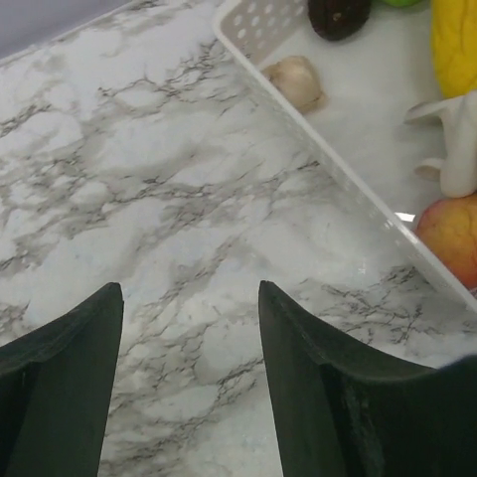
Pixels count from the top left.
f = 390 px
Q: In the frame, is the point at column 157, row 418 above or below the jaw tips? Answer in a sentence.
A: The point at column 157, row 418 appears below the jaw tips in the frame.
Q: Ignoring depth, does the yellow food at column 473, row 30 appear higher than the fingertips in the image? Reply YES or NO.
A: YES.
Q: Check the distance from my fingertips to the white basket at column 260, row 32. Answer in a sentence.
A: That's about 28.0 cm.
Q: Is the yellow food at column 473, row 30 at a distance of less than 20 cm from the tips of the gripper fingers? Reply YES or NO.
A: NO
